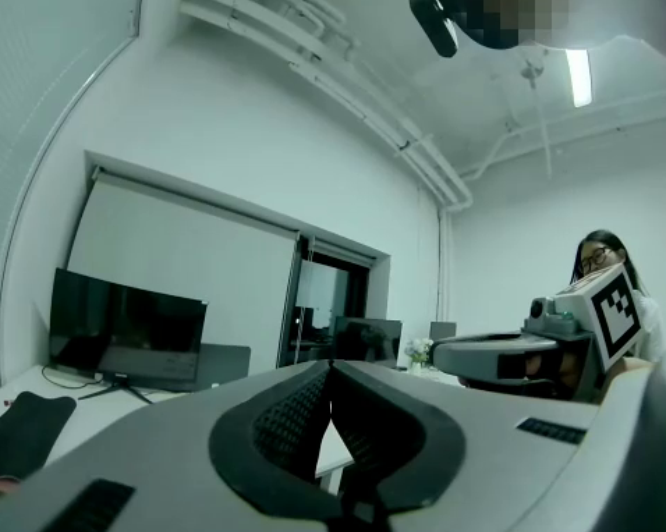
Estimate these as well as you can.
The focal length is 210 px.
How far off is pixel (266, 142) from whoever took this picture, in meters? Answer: 1.316 meters
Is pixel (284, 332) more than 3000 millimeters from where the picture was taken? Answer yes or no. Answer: no
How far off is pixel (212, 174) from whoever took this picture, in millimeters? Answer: 1074 millimeters
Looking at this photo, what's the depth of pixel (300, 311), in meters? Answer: 1.731 meters
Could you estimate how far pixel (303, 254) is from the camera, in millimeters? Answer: 1733 millimeters
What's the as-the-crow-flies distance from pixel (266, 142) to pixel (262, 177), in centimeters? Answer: 29.2 centimeters
